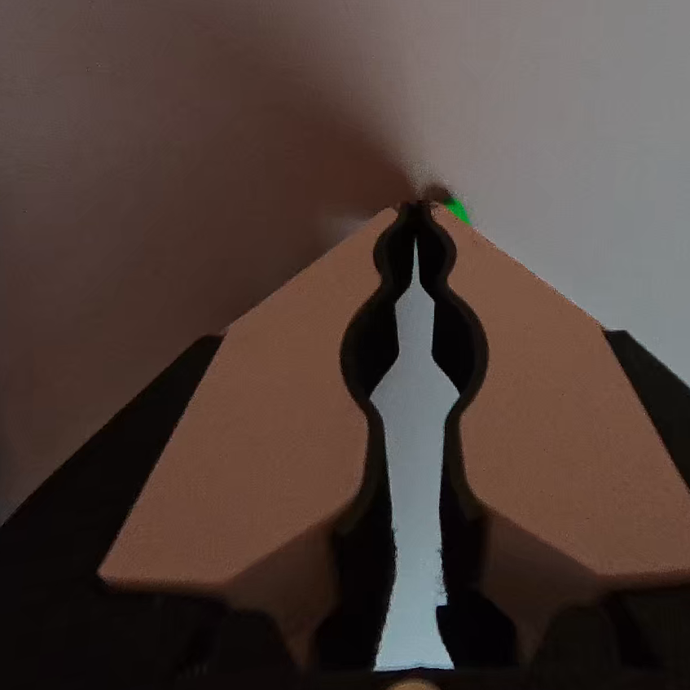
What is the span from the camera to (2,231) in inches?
5.70

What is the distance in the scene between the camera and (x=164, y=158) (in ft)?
0.478

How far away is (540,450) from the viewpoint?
77 mm

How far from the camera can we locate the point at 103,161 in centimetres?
14.4

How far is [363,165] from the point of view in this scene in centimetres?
15.0

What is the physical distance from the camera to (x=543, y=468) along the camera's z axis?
0.247ft

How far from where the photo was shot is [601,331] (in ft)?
0.303

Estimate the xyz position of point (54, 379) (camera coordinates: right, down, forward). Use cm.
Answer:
(-6.0, 0.6, 15.1)

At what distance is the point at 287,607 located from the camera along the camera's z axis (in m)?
0.074

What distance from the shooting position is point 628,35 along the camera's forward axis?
0.151m

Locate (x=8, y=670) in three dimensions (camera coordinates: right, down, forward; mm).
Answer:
(-28, 28, 65)
